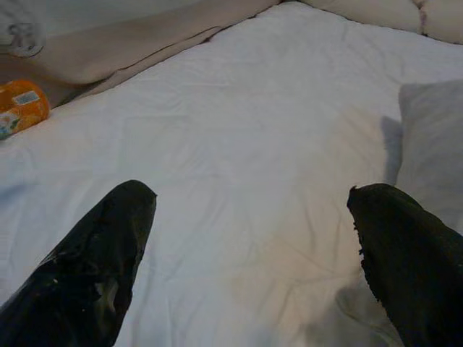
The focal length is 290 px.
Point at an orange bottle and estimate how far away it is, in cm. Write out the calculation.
Position in the image: (22, 106)
Edges: (24, 79), (24, 129)
Apparent size = 129 − 79 = 50 px
Real size ≈ 6.4 cm
Distance = focal length × real size / apparent size = 290 × 6.4 / 50 = 37.1 cm
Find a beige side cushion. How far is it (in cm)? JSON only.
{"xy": [144, 44], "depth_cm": 52.2}
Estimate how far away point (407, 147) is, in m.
0.330
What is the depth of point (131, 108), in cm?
42.2
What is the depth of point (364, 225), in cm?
9.2
